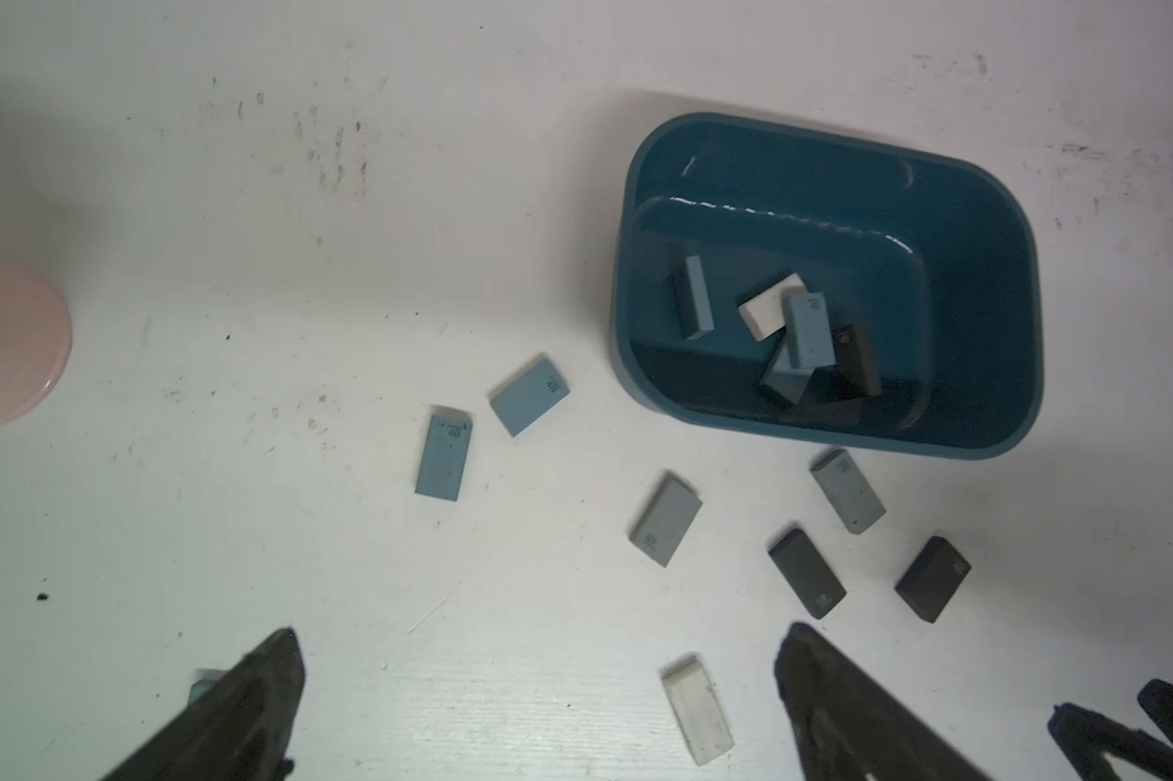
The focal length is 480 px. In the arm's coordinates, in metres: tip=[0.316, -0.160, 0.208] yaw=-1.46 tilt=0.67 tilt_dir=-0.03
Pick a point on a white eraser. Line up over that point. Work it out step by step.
White eraser: at (697, 705)
Going straight down, the gripper lands at: (510, 535)
Gap right in the image ≈ 0.108 m
Gap up in the image ≈ -0.089 m
Image right, in the arm's axes = (cos(yaw), sin(yaw)) = (cos(-1.46), sin(-1.46)) = (0.111, -0.994)
Image up, in the arm's axes = (-sin(yaw), cos(yaw)) = (0.994, 0.111)
Move = gap right × image right + gap up × image up = 0.108 × (0.111, -0.994) + (-0.089) × (0.994, 0.111) = (-0.076, -0.117) m
New position = tip + move = (0.316, -0.160) + (-0.076, -0.117) = (0.240, -0.277) m
Length of the move = √((-0.076)² + (-0.117)²) = 0.140 m
Lined up before moving (within 0.02 m)? 0.140 ≥ 0.02, so no
